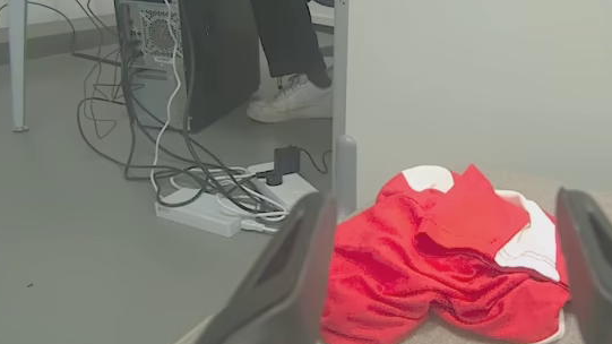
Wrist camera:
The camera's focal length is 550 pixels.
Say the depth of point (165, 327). In this image, the depth of point (165, 327) is roughly 0.988 m.
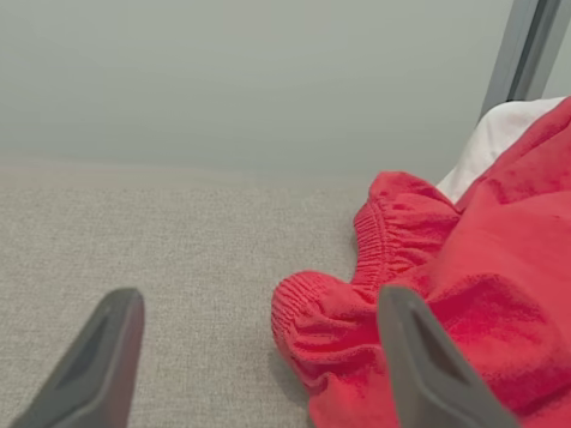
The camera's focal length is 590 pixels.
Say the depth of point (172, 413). In this image, the depth of point (172, 413) is roughly 0.217 m.
